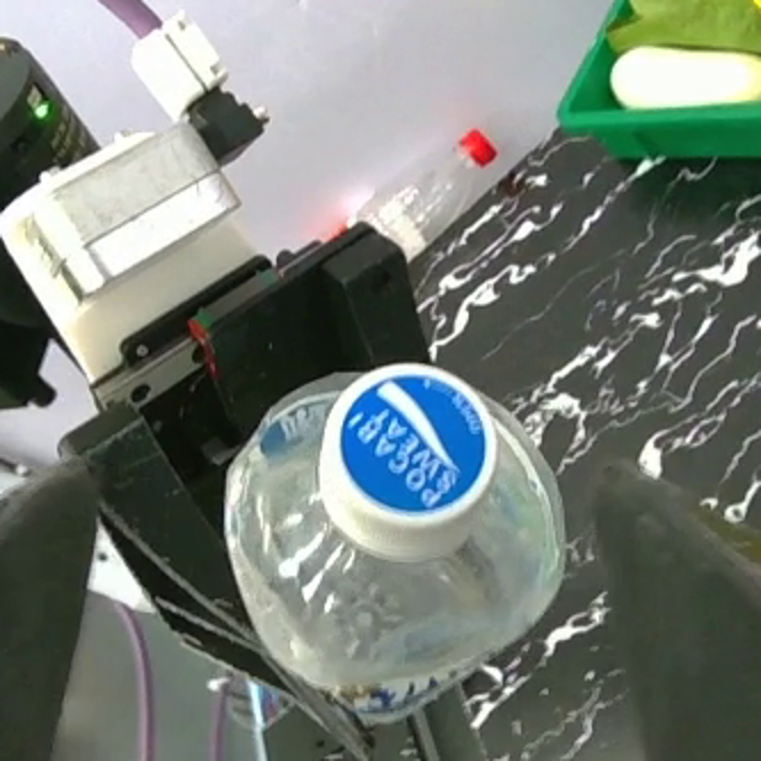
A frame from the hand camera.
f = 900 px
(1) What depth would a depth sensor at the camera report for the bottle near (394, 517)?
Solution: 0.148 m
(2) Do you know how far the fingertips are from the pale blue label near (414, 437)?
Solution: 0.014 m
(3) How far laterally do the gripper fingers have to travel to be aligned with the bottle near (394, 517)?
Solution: Right: 0.007 m
